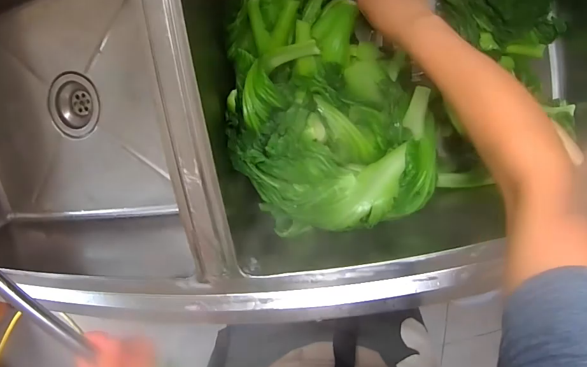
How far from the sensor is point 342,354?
486 millimetres

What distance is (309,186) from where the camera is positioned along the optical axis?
0.440 meters

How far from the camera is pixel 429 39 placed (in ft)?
1.113

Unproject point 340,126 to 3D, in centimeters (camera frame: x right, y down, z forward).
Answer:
(5.4, -6.3, 43.7)

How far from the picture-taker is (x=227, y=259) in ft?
1.358

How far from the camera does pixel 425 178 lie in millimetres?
460

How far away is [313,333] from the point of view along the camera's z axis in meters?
0.569

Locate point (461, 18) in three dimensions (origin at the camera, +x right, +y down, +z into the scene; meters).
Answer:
(0.240, -0.218, 0.472)

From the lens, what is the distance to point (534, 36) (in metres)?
0.478

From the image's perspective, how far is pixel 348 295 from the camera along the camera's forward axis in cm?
41.5

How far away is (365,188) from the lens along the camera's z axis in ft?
1.384
